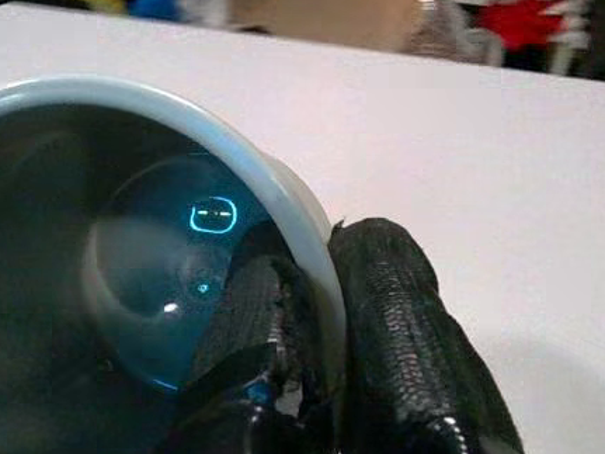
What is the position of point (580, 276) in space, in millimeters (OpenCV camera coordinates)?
(142, 25, 300)

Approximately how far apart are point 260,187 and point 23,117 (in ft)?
0.12

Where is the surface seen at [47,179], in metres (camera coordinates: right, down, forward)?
(-0.054, -0.010, 0.118)

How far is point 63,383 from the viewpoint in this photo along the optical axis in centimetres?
12.9

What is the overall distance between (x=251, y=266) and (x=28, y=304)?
7.8cm

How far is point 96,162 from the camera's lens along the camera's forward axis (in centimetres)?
12.6

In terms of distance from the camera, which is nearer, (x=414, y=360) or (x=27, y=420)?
(x=414, y=360)

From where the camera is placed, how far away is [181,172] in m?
0.14

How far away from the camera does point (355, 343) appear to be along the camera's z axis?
6.8cm

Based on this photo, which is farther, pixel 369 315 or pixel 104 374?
pixel 104 374

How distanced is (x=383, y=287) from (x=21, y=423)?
0.08 metres

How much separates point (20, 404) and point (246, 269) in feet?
0.23

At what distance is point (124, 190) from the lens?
13.9cm

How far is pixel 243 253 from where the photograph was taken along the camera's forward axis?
0.08 m

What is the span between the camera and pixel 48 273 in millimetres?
132

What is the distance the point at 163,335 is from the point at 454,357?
9.8 centimetres

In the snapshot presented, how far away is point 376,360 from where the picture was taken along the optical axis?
0.06 meters

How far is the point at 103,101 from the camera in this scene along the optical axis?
0.07 m

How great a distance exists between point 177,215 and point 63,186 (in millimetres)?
27

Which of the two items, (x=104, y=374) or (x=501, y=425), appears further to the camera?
(x=104, y=374)

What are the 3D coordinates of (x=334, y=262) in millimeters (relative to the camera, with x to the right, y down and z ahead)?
(4, 5, 80)
